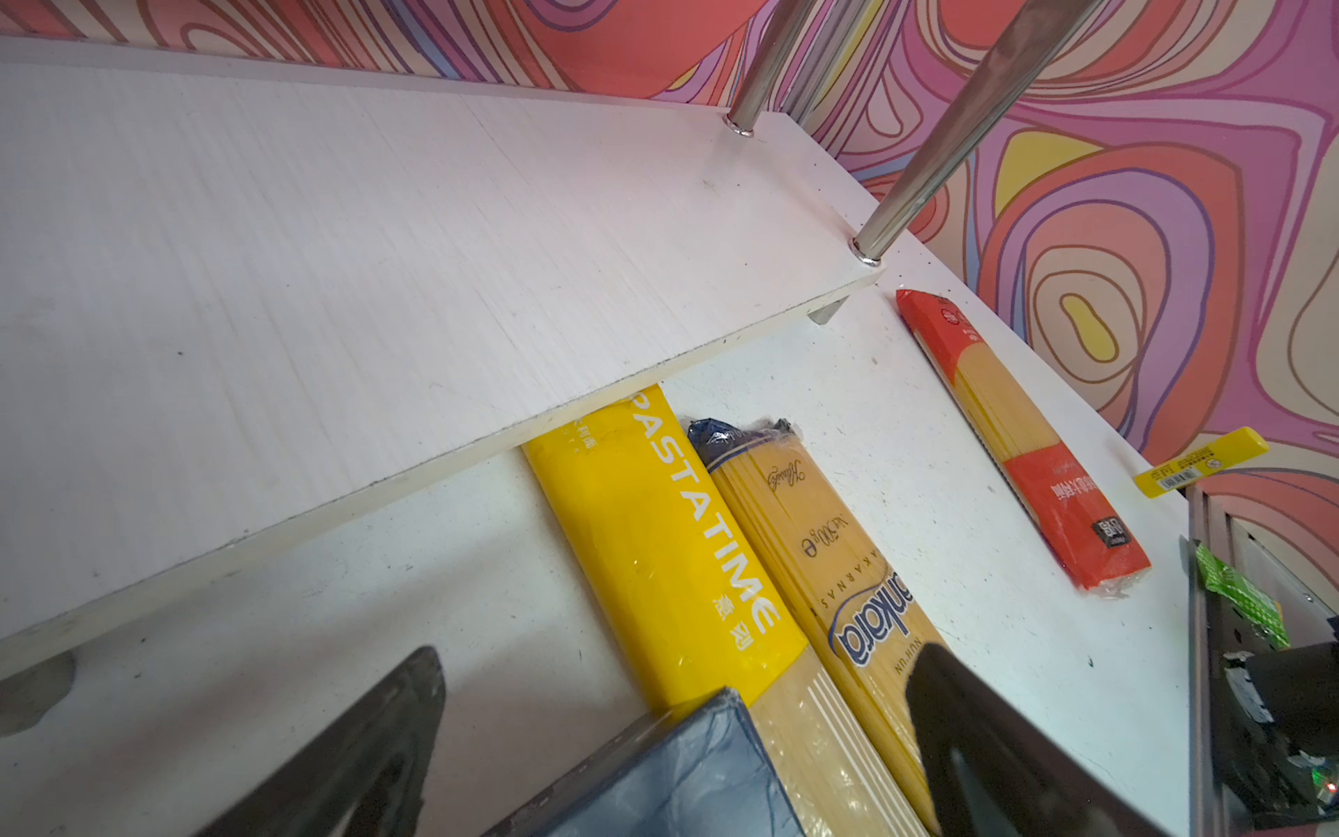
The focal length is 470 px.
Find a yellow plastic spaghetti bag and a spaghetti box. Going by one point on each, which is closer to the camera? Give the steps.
Yellow plastic spaghetti bag: pixel (690, 600), depth: about 19.8 cm
Spaghetti box: pixel (685, 777), depth: about 12.1 cm
Comparison: 12.1 < 19.8
Answer: spaghetti box
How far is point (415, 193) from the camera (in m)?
0.21
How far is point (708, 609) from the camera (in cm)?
19.9
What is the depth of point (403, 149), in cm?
22.3
